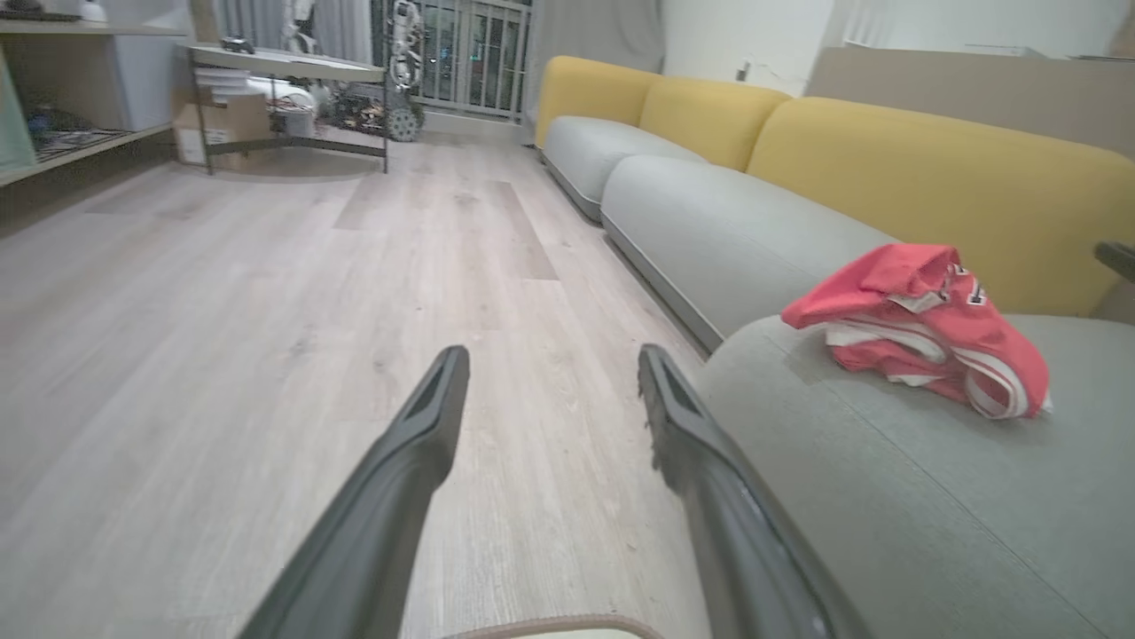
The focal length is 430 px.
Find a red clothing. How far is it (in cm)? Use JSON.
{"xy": [919, 329], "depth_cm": 44.4}
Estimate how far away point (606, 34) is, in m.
3.368
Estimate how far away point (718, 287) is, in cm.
105.6
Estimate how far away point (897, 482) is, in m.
0.393
